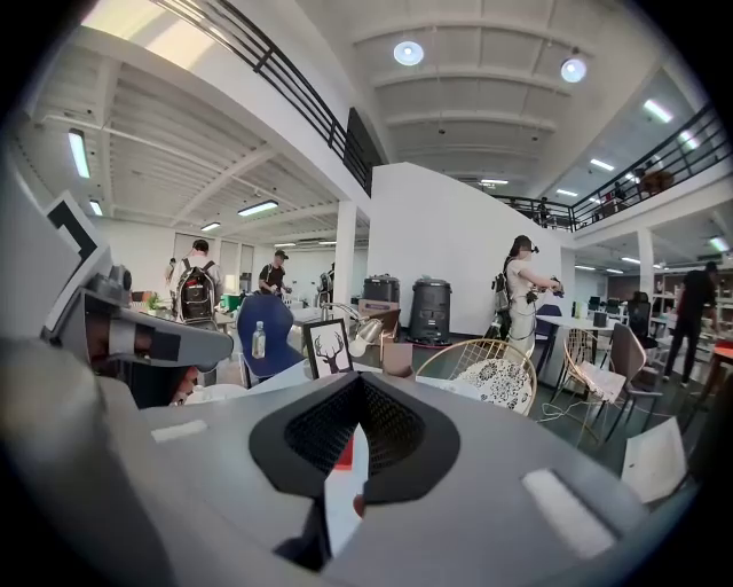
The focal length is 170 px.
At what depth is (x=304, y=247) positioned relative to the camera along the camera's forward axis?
541.5 centimetres

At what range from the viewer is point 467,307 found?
106.97 inches

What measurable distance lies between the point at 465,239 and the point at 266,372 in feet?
10.759

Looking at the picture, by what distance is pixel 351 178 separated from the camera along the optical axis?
2.622m

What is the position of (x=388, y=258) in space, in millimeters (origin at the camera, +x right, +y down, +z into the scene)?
(460, -588, 3237)

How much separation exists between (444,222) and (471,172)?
329.8 cm

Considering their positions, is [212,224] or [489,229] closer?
[489,229]

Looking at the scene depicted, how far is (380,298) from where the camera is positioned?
8.659 feet

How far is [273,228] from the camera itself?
15.313 feet

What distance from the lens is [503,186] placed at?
396.4 centimetres

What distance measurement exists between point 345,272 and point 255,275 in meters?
4.333

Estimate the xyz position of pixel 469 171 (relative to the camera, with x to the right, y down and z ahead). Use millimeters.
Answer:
(3216, -3638, 4258)

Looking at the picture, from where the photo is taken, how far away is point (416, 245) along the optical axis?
3.041 metres

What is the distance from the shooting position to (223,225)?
4235 mm

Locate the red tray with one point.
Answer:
[347,451]

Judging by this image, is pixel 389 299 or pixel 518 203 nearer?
pixel 389 299

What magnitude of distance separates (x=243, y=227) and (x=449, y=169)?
6421mm

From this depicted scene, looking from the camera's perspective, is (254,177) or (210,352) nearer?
(210,352)
